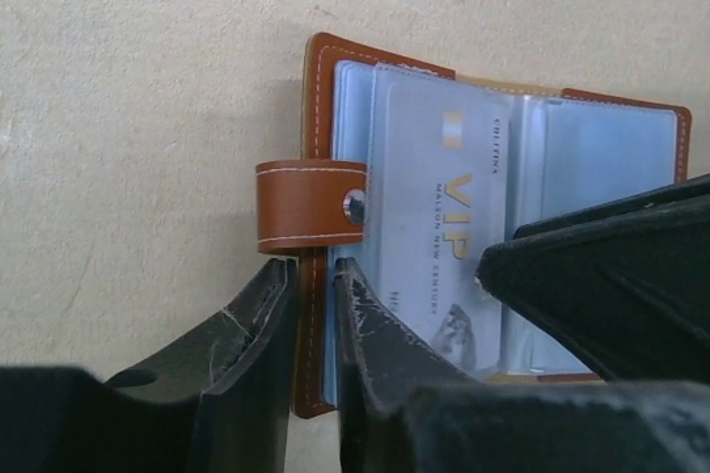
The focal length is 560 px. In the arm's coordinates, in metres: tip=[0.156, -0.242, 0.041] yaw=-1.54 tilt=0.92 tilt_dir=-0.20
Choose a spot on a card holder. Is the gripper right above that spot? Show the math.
Card holder: pixel (305, 223)
Spot straight below the gripper: (314, 272)
Error right in the image: about -0.006 m
Error up in the image: about 0.013 m
Image right, in the arm's axes = (cos(yaw), sin(yaw)) = (cos(-1.54), sin(-1.54)) = (0.031, -1.000)
Image up, in the arm's axes = (-sin(yaw), cos(yaw)) = (1.000, 0.031)
Move = error right * image right + error up * image up = -0.006 * (0.031, -1.000) + 0.013 * (1.000, 0.031) = (0.013, 0.006) m
New position = tip + move = (0.156, -0.242) + (0.013, 0.006) = (0.169, -0.236) m
Distance to move = sqrt(0.013^2 + 0.006^2) = 0.014 m
Lined up (within 0.02 m)? 0.014 < 0.02, so yes
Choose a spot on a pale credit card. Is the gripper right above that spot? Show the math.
Pale credit card: pixel (440, 129)
Spot straight below the gripper: (314, 272)
Error right in the image: about 0.039 m
Error up in the image: about 0.040 m
Image right, in the arm's axes = (cos(yaw), sin(yaw)) = (cos(-1.54), sin(-1.54)) = (0.031, -1.000)
Image up, in the arm's axes = (-sin(yaw), cos(yaw)) = (1.000, 0.031)
Move = error right * image right + error up * image up = 0.039 * (0.031, -1.000) + 0.040 * (1.000, 0.031) = (0.041, -0.038) m
New position = tip + move = (0.156, -0.242) + (0.041, -0.038) = (0.197, -0.280) m
Distance to move = sqrt(0.041^2 + (-0.038)^2) = 0.056 m
Lined up (within 0.02 m)? 0.056 >= 0.02, so no
